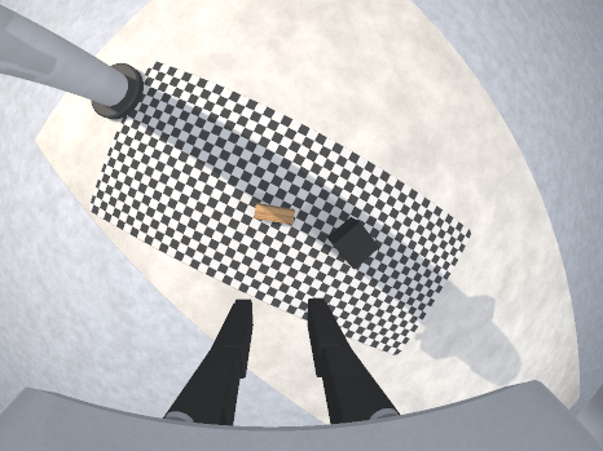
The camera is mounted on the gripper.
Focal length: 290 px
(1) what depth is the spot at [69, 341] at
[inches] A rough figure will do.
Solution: 43 inches
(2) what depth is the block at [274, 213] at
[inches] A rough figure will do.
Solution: 15 inches
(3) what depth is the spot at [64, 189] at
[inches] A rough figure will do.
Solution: 39 inches
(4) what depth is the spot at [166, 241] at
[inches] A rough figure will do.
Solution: 16 inches
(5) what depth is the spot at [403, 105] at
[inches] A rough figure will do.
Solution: 16 inches
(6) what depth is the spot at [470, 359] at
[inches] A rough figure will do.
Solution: 20 inches
